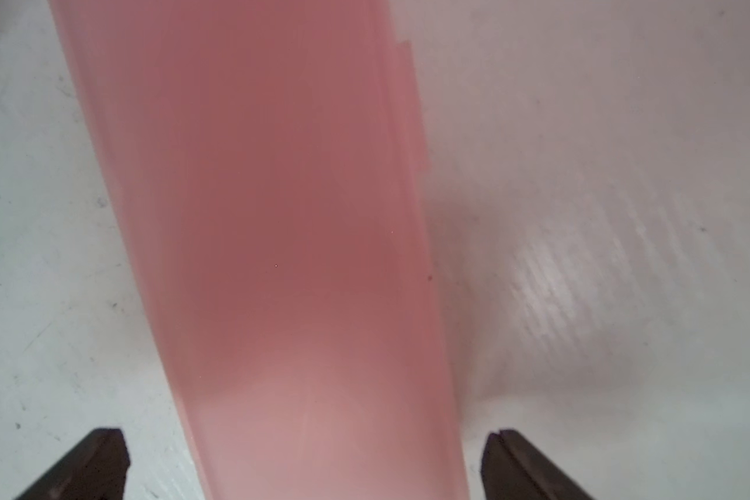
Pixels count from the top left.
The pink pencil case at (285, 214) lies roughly 5.8 centimeters from the fingertips.
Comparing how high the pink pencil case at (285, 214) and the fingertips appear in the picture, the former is higher.
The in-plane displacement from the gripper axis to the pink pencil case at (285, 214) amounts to 1.0 centimeters to the left and 4.2 centimeters up.
